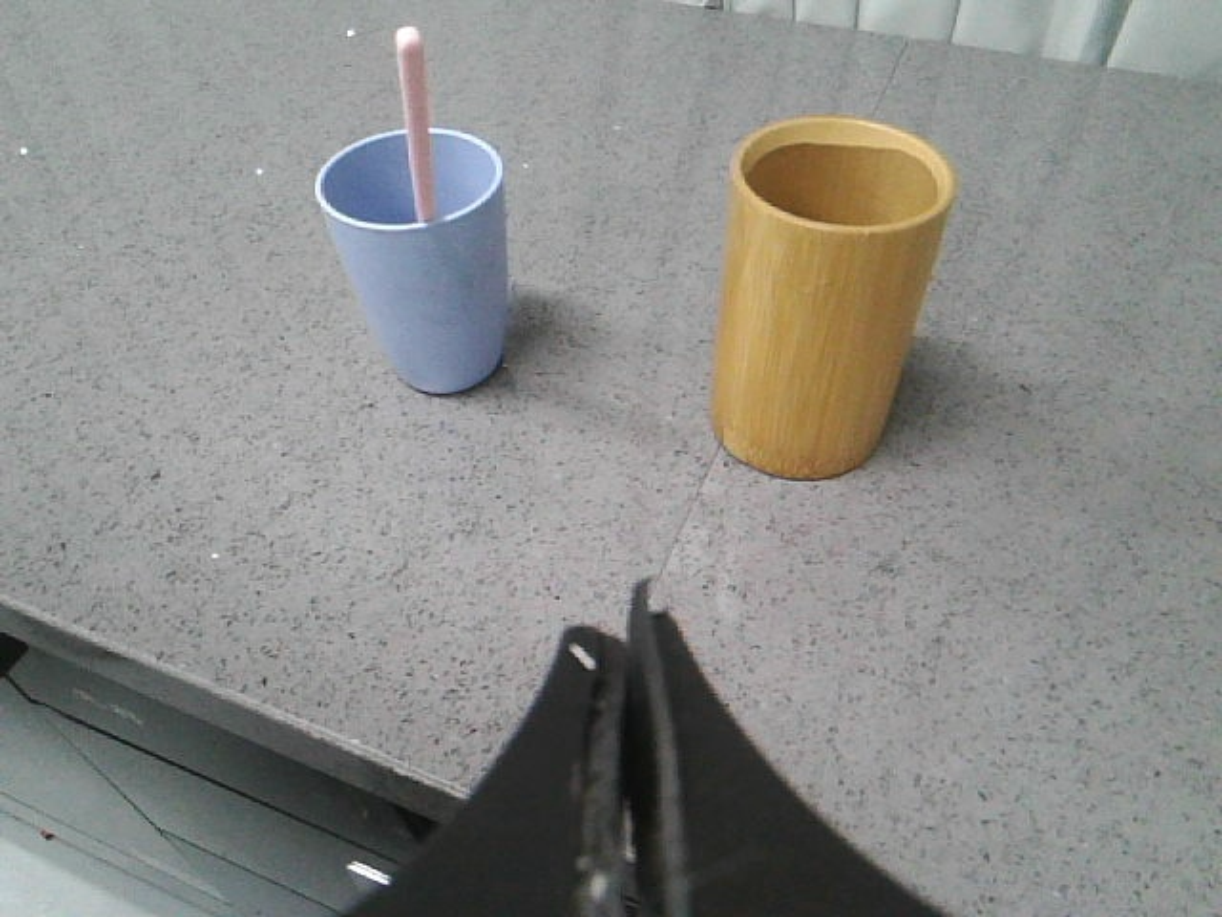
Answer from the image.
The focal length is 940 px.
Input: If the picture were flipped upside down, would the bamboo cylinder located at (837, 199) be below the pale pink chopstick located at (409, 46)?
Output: no
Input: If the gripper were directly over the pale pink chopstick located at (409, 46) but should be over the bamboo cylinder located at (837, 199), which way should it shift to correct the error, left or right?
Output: right
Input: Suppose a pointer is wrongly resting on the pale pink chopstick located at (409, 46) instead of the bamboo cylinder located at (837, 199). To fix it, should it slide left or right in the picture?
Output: right
